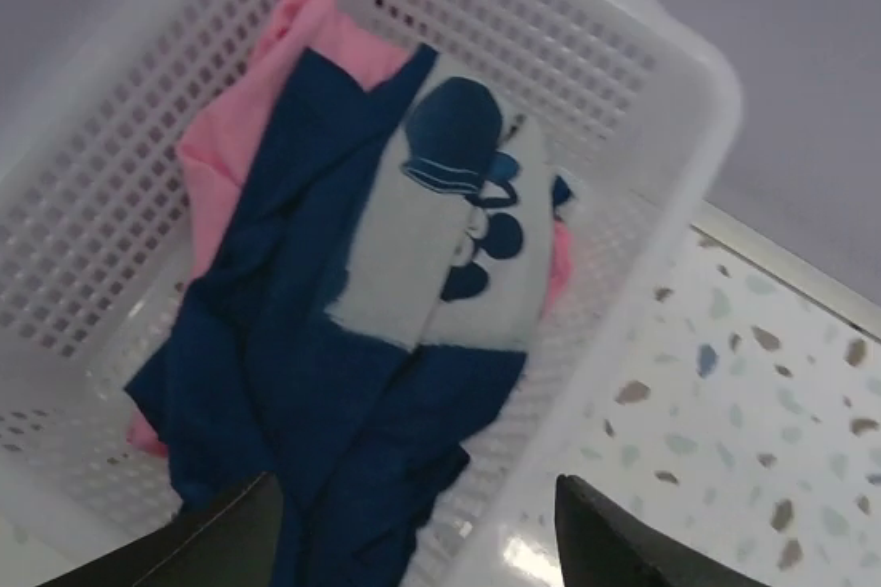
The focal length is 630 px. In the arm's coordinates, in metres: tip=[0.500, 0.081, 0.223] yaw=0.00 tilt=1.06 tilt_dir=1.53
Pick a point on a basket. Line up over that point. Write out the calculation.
Basket: at (61, 259)
Spot straight below the gripper: (402, 504)
Offset right in the image: about -0.167 m
Offset up in the image: about 0.115 m
Image right, in the arm's axes = (cos(yaw), sin(yaw)) = (cos(0.00), sin(0.00)) = (1.000, 0.000)
Image up, in the arm's axes = (-sin(yaw), cos(yaw)) = (0.000, 1.000)
Move = offset right * image right + offset up * image up = -0.167 * (1.000, 0.000) + 0.115 * (0.000, 1.000) = (-0.167, 0.115) m
Goal = tip + move = (0.500, 0.081) + (-0.167, 0.115) = (0.333, 0.196) m
Distance to move = sqrt((-0.167)^2 + 0.115^2) = 0.203 m
Lined up before the move (within 0.02 m)? 0.203 >= 0.02, so no
